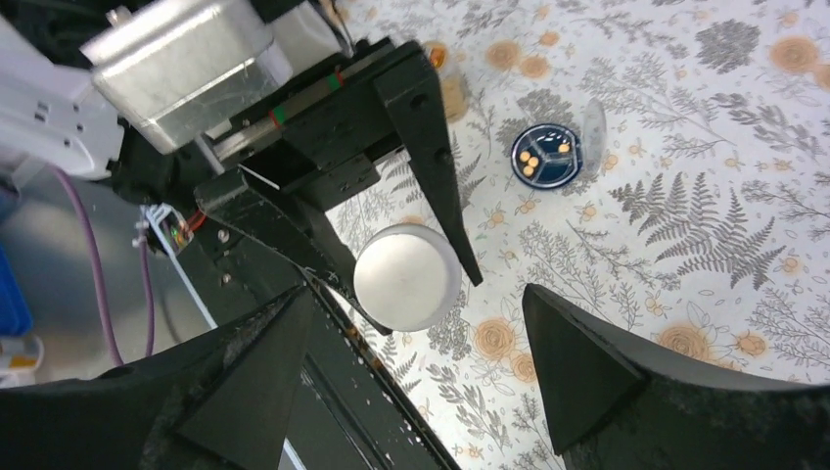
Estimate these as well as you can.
So if I just push forward from here, do I pass within 1 in of the cap?
A) Yes B) No
Answer: A) Yes
Q: lateral offset of the small dark round container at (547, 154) from the end effector's fingertips.
A) right 5.4 in B) left 5.4 in
Answer: A) right 5.4 in
